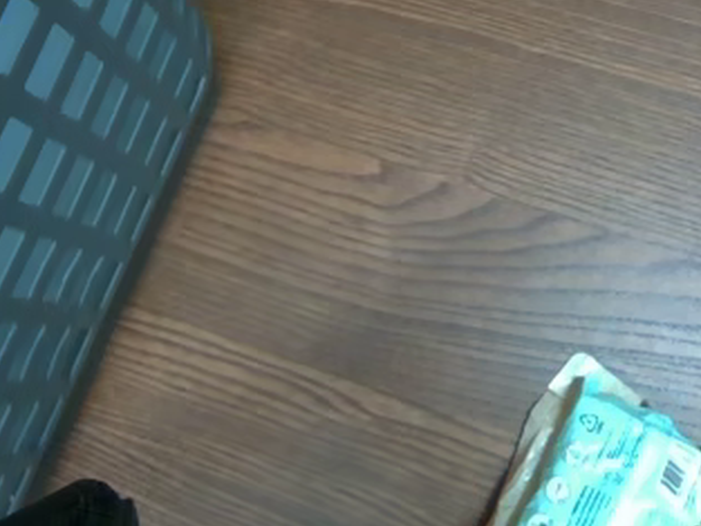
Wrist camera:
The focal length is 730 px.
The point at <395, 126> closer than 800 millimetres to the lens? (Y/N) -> Y.
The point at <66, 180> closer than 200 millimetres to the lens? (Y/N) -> N.
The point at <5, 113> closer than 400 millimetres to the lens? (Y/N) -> Y.
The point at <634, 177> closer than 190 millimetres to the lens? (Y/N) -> N.
